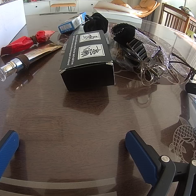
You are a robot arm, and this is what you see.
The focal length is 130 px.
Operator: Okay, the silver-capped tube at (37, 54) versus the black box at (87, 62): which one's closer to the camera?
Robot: the black box
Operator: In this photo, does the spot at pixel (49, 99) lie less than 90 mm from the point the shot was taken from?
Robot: no
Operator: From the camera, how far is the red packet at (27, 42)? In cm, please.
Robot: 20.0 cm
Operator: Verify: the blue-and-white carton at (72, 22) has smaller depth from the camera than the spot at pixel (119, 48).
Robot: no
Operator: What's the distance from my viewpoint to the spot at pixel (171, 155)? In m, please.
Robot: 0.115 m
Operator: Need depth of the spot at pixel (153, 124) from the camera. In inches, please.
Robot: 5.5 in
